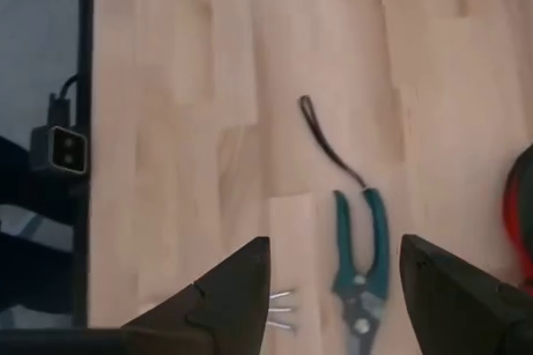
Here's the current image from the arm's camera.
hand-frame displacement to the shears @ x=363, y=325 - Right by 0.04 m, down by 0.17 m, forward by 0.16 m.
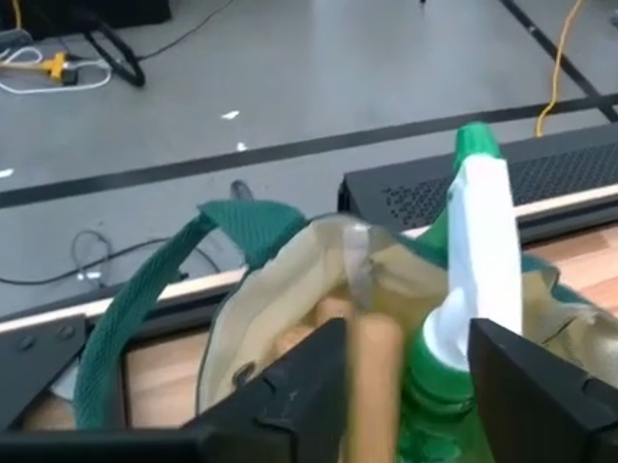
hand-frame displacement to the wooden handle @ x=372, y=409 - Left by 0.01 m, down by 0.04 m, forward by 0.03 m.
